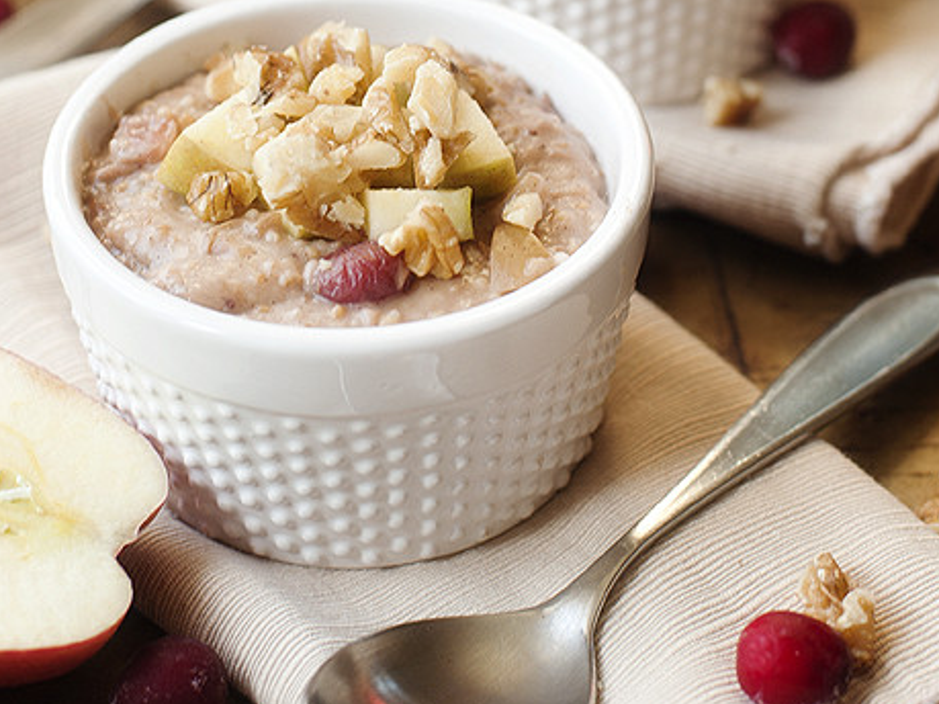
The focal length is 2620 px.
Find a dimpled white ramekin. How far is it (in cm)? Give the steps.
Position in the image: (359, 387)
Opposite edges: (80, 326), (620, 322)
Size in the image = sqrt((620 - 80)^2 + (326 - 322)^2) = 540 px
Physical size: about 8.3 cm
Depth = focal length * physical size / size in the image = 2620 * 8.3 / 540 = 40.3 cm
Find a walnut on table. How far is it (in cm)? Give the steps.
Position in the image: (839, 606)
Opposite edges: (811, 563), (872, 657)
Size in the image = sqrt((872 - 811)^2 + (657 - 563)^2) = 112 px
Physical size: about 1.7 cm
Depth = focal length * physical size / size in the image = 2620 * 1.7 / 112 = 39.8 cm
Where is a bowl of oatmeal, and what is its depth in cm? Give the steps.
Position in the image: (354, 260)
Opposite edges: (60, 113), (608, 387)
Size in the image = sqrt((608 - 60)^2 + (387 - 113)^2) = 613 px
Physical size: about 9.5 cm
Depth = focal length * physical size / size in the image = 2620 * 9.5 / 613 = 40.6 cm
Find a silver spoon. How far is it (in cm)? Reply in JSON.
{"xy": [547, 647], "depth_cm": 39.9}
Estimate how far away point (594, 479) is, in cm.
42.9
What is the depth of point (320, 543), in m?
0.414
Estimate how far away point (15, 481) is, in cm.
40.3
